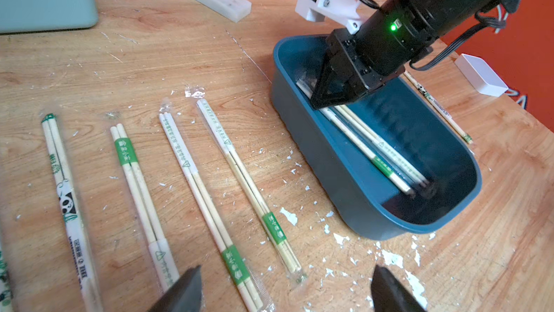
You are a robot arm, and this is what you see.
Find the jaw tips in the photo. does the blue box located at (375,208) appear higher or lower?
Higher
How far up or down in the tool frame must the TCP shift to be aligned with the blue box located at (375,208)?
Down 3.7 cm
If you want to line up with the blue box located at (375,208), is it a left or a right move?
Right
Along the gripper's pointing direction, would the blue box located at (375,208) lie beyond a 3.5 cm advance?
Yes
